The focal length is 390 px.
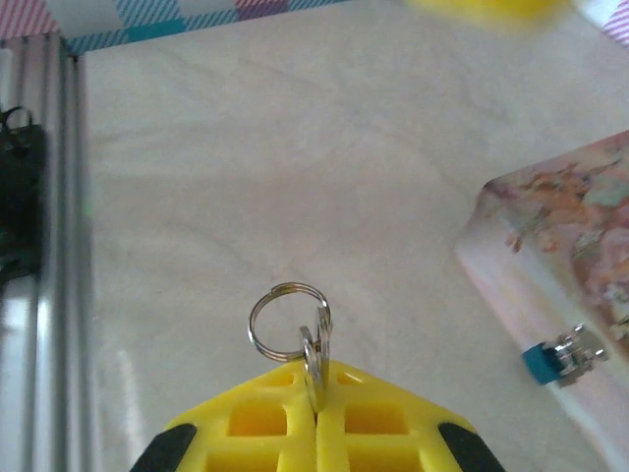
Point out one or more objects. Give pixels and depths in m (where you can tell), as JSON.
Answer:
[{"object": "key", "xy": [314, 352]}, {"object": "desk", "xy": [295, 178], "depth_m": 0.401}, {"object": "padlock", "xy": [561, 358], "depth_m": 0.248}, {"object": "pink tin", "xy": [580, 225], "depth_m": 0.262}]

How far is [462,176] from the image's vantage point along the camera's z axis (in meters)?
0.40

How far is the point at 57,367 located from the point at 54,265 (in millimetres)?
95

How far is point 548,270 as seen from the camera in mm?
244

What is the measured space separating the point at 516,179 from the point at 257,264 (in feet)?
0.72

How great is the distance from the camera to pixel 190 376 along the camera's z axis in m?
0.29

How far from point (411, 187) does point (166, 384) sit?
0.937 ft

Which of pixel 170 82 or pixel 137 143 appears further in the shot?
pixel 170 82

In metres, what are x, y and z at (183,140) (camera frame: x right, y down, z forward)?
(-0.143, -0.110, 0.434)

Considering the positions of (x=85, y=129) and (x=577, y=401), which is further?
(x=85, y=129)

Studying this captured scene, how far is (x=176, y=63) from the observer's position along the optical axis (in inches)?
20.28

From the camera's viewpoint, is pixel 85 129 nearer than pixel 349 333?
No

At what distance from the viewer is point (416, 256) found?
0.35 m

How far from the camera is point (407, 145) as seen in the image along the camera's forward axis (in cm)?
42.6

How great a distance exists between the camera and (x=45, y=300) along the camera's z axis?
0.33 m

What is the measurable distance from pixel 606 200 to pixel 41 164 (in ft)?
1.69

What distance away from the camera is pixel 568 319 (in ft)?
0.78

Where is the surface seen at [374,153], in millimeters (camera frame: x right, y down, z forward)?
(70, -91, 419)
